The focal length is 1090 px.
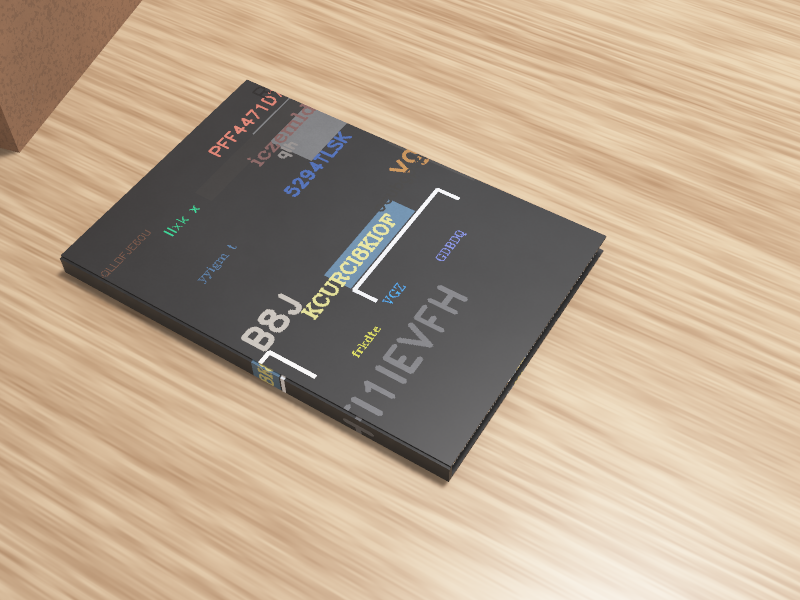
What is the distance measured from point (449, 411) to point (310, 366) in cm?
5.6

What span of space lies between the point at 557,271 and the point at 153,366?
0.164 m

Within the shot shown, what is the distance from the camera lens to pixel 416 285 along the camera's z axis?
1.424ft

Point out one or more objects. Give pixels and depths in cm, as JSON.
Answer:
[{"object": "book", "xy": [341, 271], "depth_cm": 43.9}]

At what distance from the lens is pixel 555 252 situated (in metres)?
0.444

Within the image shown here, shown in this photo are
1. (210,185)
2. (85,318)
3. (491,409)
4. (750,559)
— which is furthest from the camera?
(210,185)

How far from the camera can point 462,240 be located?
448 mm

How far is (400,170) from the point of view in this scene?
47.3 centimetres

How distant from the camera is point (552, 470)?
1.293ft

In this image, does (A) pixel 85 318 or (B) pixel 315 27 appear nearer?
(A) pixel 85 318

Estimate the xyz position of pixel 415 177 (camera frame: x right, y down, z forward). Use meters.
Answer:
(0.007, -0.053, 0.470)

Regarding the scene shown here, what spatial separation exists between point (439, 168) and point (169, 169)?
118 millimetres

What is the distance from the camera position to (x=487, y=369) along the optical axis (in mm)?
409

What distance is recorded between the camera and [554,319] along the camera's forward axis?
0.434 meters

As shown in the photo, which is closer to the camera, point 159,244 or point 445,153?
point 159,244

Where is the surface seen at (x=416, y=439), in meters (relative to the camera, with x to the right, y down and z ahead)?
(0.006, 0.050, 0.391)

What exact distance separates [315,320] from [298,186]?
7.3cm

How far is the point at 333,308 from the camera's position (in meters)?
0.427
